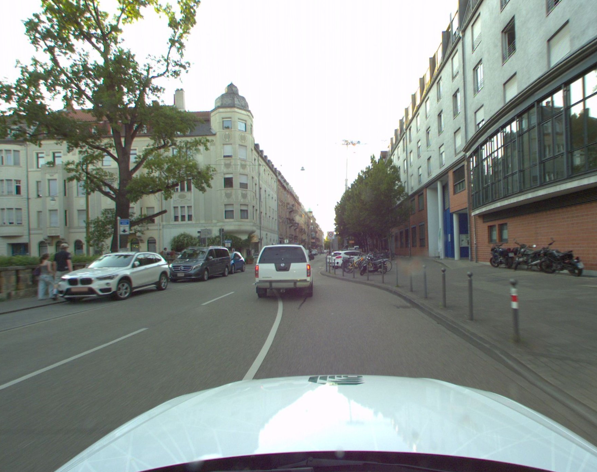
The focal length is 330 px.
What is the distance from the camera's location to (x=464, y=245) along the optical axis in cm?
2563

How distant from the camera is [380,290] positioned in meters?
12.2

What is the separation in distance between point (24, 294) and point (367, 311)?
1207 centimetres

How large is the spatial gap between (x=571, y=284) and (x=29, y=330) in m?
13.6

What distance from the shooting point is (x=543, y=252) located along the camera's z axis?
12.1 metres

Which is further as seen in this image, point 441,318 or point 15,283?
point 15,283

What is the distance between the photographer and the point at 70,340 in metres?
6.39

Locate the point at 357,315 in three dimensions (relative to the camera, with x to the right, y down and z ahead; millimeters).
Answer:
(1444, 1868, 7766)

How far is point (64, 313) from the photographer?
30.4ft

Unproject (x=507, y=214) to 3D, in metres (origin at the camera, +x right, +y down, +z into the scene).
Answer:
(11.10, -1.14, 16.57)

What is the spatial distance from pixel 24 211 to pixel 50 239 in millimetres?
4786

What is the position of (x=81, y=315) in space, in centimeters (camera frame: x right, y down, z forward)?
(-536, 199, 882)

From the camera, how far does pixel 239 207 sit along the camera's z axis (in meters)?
40.7

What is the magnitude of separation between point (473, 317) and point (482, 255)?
1548 centimetres

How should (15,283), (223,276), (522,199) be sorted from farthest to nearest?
1. (223,276)
2. (522,199)
3. (15,283)

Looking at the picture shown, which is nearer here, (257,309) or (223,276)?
(257,309)

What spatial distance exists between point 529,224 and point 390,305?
10.2 m

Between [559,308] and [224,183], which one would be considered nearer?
[559,308]

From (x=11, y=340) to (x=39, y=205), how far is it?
46080 mm

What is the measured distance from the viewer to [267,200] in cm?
5485

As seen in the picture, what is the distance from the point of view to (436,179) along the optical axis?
93.4 feet

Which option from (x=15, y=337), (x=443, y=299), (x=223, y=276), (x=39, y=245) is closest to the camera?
(x=15, y=337)

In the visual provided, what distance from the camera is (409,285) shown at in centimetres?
1220
